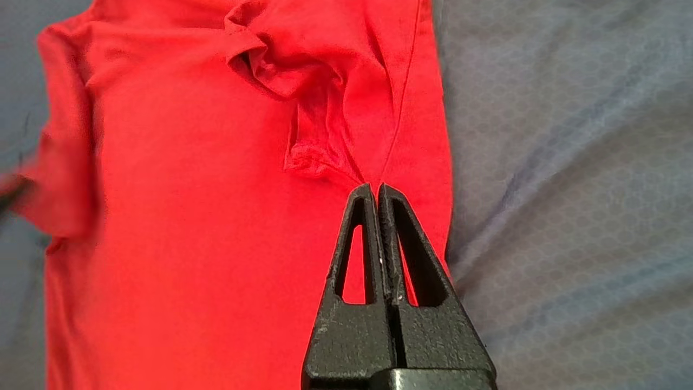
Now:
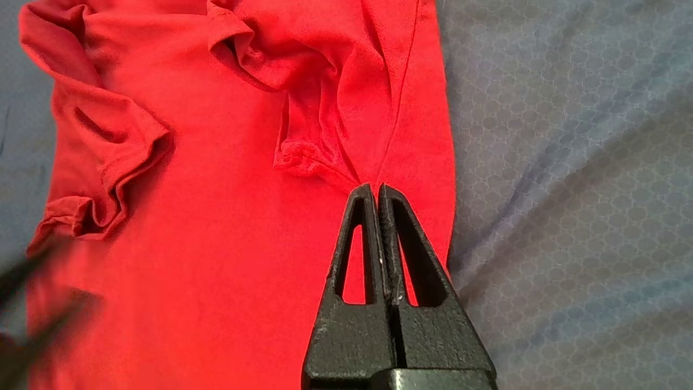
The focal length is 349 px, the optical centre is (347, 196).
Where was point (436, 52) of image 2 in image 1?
[433, 64]
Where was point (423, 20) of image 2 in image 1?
[421, 35]
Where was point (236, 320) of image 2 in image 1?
[247, 314]
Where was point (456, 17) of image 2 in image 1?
[452, 32]
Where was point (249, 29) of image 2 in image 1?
[263, 44]
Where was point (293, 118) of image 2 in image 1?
[302, 125]
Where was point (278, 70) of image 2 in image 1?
[289, 81]
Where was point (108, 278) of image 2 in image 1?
[122, 277]
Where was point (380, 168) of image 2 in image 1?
[383, 170]
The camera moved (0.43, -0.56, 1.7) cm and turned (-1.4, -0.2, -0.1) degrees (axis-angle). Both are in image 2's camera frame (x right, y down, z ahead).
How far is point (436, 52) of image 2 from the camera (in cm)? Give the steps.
Match in image 1: (433, 64)
Lens distortion: small
With the camera's turn undone = (433, 64) rotated by (1.4, 0.2, 0.1) degrees = (435, 54)
Disparity in y = 54 - 52 = 2 px, too small to triangulate
Depth by eye ≈ 19.7 cm
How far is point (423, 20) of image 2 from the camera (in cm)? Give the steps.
Match in image 1: (421, 35)
Lens distortion: small
With the camera's turn undone = (421, 35) rotated by (1.4, 0.2, 0.1) degrees = (423, 25)
Disparity in y = 25 - 20 = 5 px, too small to triangulate
Depth by eye ≈ 20.0 cm
